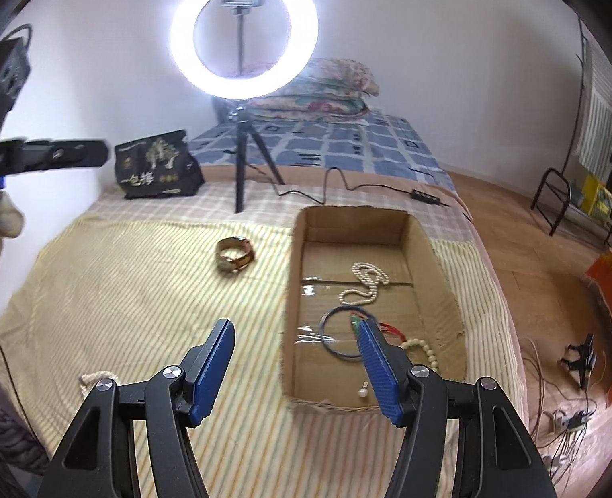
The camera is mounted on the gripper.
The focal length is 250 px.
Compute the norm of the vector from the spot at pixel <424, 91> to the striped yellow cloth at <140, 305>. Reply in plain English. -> About 171.2 cm apart.
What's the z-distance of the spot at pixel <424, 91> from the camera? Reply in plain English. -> I'd estimate 119.6 cm.
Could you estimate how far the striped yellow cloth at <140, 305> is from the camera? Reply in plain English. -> It's roughly 28.4 cm from the lens.
